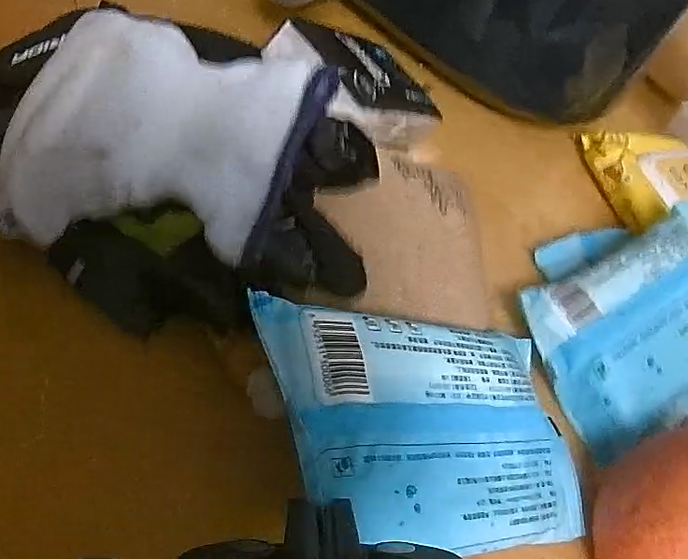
- What is the depth value of point (x=0, y=164)? In cm, please. Reply in plain English.
- Relative to the camera, point (x=0, y=164) sits at a depth of 16.9 cm.
- What's the depth to point (x=602, y=394)? In cm, please. Reply in plain English.
- As far as I can tell, point (x=602, y=394) is 24.3 cm from the camera.
- Estimate the distance between the camera and point (x=298, y=184). In cm, please. Reply in plain English.
- The camera is separated from point (x=298, y=184) by 19.5 cm.
- Tell me the distance between point (x=298, y=184) and point (x=551, y=473). In cm, please. Reply in plain English.
- Point (x=551, y=473) lies at a distance from point (x=298, y=184) of about 11.3 cm.
- Tell me whether point (x=551, y=473) is closer to the camera than point (x=411, y=101). Write 1 for yes and 0 for no.
- 1
